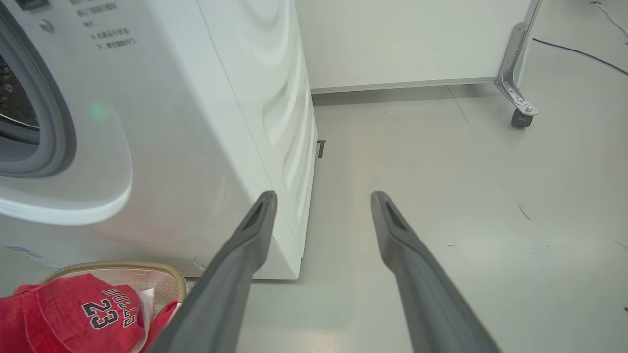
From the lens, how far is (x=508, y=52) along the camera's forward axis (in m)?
0.670

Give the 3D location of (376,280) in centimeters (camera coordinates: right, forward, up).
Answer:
(12.6, 45.5, -17.0)

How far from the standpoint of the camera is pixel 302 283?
472 millimetres

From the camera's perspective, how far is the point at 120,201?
0.294 metres

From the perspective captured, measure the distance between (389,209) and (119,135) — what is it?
0.231 metres

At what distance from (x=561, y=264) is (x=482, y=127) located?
43.3cm

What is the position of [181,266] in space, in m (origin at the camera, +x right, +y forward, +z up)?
(-0.230, 0.430, -0.136)

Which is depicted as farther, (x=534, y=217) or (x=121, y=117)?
(x=534, y=217)

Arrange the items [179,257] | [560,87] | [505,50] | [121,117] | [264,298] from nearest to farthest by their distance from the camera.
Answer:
[121,117], [179,257], [264,298], [505,50], [560,87]

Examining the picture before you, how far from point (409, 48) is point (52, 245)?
95.5 cm

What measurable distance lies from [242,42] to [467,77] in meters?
0.771

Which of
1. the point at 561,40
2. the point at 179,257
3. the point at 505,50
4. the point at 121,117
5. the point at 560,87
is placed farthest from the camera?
the point at 561,40

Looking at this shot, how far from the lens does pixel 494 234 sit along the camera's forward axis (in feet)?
1.571

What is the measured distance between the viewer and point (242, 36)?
9.93 inches

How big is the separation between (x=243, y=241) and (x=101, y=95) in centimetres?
21.7

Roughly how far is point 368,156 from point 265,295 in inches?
17.91

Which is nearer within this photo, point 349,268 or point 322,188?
point 349,268

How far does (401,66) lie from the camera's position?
738mm

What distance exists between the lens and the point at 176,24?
0.513 feet

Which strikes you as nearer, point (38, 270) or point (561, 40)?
point (38, 270)

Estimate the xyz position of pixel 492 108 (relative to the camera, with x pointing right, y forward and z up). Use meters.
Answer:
(0.585, 0.748, 0.266)

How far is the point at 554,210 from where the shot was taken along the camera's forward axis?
491 millimetres

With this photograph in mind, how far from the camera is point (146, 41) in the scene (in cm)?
15.0
